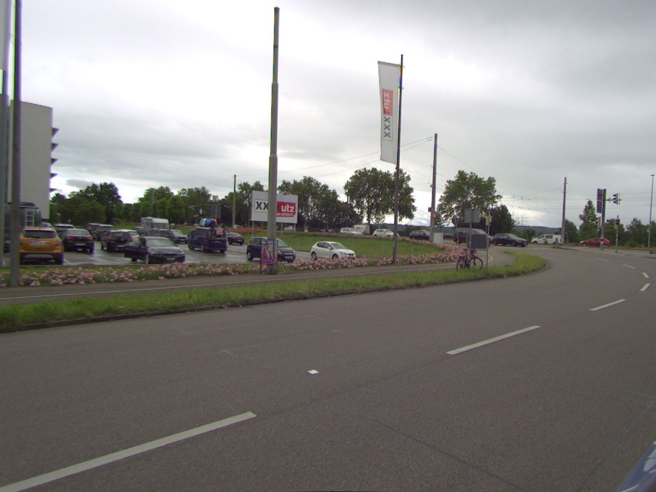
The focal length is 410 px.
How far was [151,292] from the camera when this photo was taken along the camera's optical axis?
993 cm

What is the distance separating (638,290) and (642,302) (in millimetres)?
3253

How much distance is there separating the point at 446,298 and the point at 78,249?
82.4ft

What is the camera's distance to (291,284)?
454 inches

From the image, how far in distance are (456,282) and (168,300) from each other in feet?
33.6

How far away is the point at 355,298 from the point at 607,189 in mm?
42333

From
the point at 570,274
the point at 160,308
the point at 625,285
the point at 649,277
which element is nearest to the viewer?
the point at 160,308

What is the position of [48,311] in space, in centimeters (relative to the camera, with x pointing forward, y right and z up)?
(756, -507, -115)

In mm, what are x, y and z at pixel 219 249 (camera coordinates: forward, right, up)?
(33543, -8887, -260)

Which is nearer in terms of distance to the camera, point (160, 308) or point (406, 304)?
point (160, 308)

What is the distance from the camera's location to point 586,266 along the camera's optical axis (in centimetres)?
2258

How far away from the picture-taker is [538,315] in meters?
8.36

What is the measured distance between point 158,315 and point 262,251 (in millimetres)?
7488

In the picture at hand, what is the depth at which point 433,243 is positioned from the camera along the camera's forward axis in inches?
1549

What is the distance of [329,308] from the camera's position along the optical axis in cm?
929

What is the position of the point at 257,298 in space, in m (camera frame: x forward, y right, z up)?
(10.09, -1.74, -1.25)

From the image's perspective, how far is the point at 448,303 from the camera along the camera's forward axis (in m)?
10.1

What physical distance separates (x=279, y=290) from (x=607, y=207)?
43419 mm

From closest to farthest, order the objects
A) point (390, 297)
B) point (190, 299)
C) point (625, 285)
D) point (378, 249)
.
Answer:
point (190, 299) < point (390, 297) < point (625, 285) < point (378, 249)

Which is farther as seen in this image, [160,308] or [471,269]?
[471,269]

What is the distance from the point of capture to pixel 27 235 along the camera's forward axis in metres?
17.8

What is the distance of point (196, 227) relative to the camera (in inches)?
1389

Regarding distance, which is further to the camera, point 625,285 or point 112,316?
point 625,285
